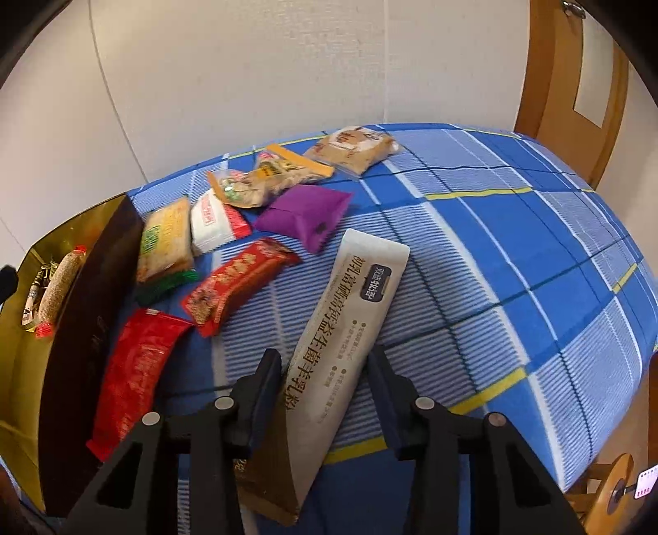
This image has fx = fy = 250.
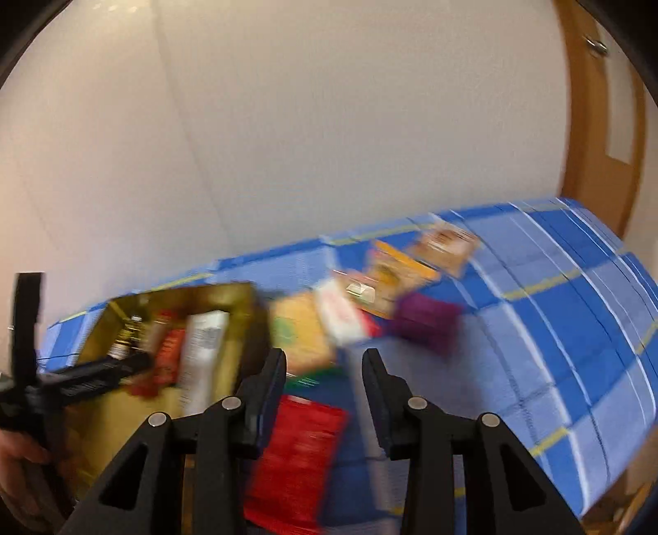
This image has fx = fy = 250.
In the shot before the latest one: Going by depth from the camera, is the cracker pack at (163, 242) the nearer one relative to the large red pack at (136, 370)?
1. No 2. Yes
1. No
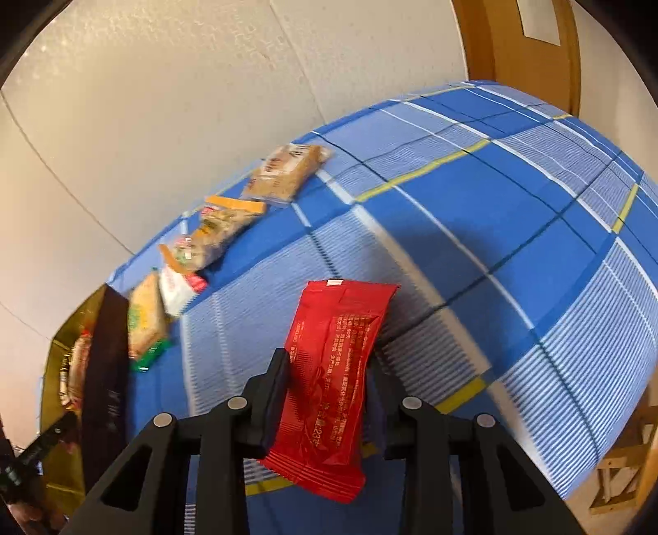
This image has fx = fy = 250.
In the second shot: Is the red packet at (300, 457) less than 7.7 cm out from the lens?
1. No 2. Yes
1. No
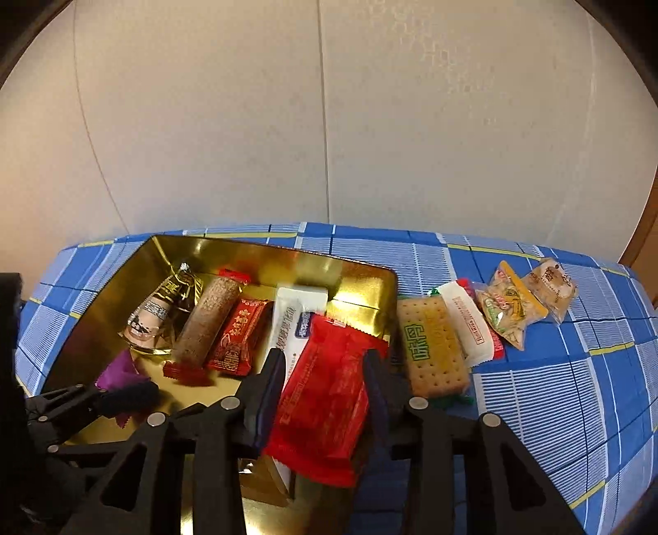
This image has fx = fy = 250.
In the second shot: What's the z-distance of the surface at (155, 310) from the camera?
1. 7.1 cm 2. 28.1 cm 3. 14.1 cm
2. 28.1 cm
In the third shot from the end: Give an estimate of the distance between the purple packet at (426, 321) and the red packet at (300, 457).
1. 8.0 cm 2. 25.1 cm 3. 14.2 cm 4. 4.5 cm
3. 14.2 cm
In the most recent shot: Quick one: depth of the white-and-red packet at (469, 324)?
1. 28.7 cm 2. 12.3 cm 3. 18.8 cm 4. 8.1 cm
3. 18.8 cm
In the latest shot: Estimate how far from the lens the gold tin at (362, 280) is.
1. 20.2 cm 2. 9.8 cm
1. 20.2 cm
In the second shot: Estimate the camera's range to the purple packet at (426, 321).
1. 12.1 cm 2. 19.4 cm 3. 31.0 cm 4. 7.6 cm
2. 19.4 cm
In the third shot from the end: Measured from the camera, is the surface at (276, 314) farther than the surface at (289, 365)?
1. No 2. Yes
2. Yes
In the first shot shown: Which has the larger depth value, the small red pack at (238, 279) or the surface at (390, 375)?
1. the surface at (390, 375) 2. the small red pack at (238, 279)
2. the small red pack at (238, 279)
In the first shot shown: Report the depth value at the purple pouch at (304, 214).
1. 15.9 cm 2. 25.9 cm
1. 15.9 cm
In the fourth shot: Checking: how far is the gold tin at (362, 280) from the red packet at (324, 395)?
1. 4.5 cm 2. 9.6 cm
2. 9.6 cm
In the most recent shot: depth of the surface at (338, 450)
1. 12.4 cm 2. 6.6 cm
1. 12.4 cm
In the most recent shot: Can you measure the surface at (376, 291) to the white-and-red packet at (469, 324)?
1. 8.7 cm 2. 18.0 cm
1. 8.7 cm
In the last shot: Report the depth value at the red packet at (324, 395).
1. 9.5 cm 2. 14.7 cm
2. 14.7 cm
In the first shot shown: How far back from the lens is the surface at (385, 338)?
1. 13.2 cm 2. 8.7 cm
1. 13.2 cm
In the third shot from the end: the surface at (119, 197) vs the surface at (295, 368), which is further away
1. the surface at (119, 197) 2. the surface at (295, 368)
1. the surface at (119, 197)
